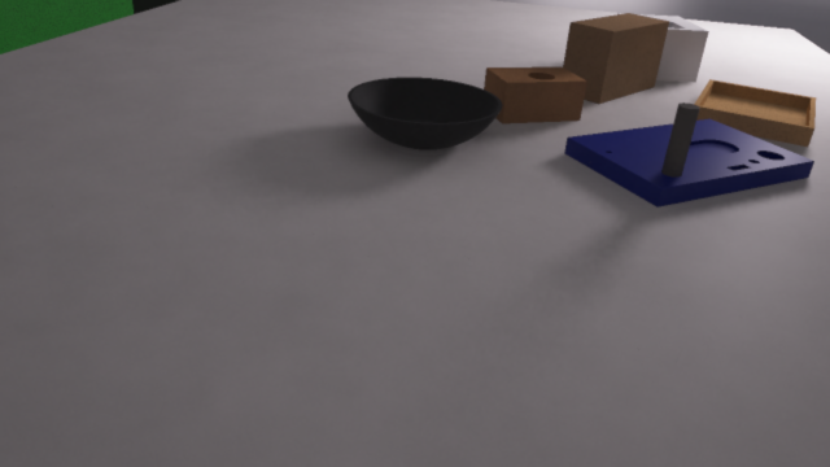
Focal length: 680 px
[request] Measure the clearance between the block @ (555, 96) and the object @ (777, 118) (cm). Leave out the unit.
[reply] 11.1
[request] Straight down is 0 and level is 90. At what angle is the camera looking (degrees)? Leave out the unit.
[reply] 62
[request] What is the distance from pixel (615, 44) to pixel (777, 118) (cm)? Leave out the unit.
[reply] 18.0
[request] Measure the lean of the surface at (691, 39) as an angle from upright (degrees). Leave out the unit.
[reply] 0
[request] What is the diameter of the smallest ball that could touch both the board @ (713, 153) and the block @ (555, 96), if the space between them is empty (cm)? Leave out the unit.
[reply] 6.7
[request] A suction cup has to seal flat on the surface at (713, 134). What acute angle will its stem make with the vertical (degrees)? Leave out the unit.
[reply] 1
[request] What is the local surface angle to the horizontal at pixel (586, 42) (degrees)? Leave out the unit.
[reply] 90
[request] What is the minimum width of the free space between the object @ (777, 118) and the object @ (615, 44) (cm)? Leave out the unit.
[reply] 5.5
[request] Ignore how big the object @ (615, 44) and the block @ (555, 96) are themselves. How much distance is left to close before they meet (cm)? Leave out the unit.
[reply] 3.9
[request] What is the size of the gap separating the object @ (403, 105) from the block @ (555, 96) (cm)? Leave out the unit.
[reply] 2.4
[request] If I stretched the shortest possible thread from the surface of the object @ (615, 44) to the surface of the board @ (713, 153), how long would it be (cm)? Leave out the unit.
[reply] 10.4
